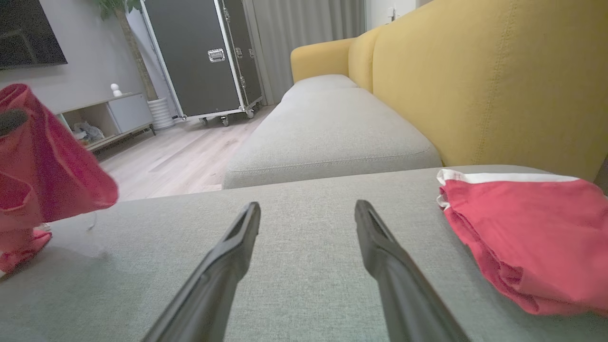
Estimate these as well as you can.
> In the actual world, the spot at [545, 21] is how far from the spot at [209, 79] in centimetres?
254.3 cm
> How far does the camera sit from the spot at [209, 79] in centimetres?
234.0 cm
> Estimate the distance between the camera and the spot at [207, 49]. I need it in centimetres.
220.8 cm
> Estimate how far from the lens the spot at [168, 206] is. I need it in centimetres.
37.8 cm
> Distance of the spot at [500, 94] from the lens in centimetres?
42.0 cm
